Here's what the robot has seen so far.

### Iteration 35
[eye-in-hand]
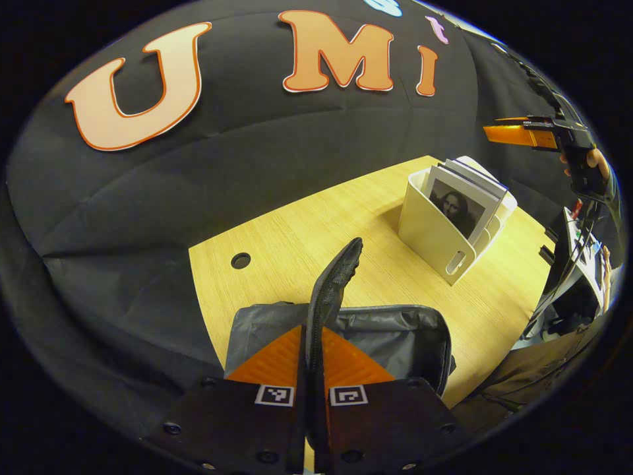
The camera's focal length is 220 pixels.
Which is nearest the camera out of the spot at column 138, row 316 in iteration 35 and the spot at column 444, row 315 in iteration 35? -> the spot at column 444, row 315 in iteration 35
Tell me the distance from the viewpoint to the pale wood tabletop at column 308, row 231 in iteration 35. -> 62.4 cm

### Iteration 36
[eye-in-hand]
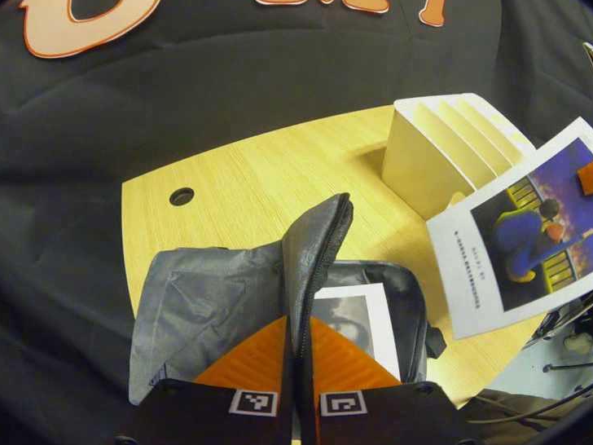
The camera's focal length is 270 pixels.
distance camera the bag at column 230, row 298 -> 32.7 cm
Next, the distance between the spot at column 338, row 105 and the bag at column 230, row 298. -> 66.1 cm

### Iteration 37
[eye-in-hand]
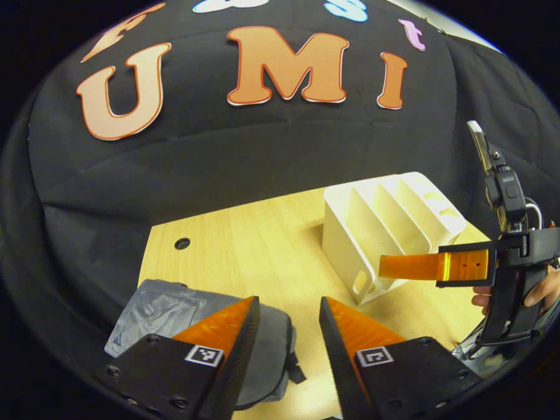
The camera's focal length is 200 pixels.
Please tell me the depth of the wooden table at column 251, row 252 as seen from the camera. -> 55.0 cm
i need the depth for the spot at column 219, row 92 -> 43.6 cm
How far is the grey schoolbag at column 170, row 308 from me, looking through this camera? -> 33.6 cm
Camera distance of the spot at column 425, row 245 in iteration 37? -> 33.9 cm
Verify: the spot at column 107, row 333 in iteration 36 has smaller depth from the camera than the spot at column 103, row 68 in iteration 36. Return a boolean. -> false
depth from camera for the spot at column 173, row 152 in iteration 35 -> 36.8 cm
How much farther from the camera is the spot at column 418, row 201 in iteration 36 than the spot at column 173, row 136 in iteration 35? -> 13.9 cm
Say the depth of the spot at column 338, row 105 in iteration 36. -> 69.4 cm
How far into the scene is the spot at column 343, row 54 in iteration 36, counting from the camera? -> 52.7 cm
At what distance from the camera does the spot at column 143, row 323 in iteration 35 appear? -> 50.2 cm
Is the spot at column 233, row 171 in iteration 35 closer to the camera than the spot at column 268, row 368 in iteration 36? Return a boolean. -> false
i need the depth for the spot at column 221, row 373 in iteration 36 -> 8.4 cm
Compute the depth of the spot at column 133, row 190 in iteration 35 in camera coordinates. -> 36.2 cm
